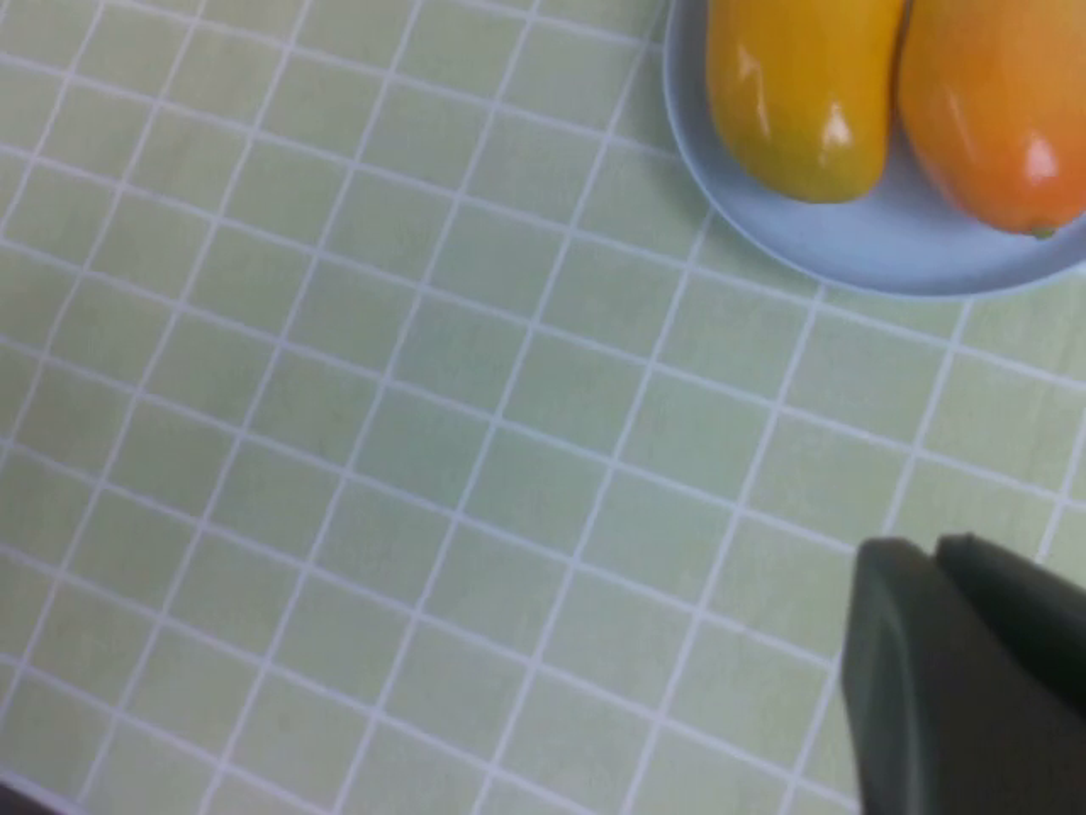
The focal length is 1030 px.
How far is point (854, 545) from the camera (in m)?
0.37
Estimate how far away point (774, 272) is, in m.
0.39
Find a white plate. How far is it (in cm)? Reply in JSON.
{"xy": [900, 241], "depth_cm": 37.4}
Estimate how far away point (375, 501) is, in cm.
40.6
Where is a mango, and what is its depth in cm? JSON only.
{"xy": [798, 68], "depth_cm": 33.6}
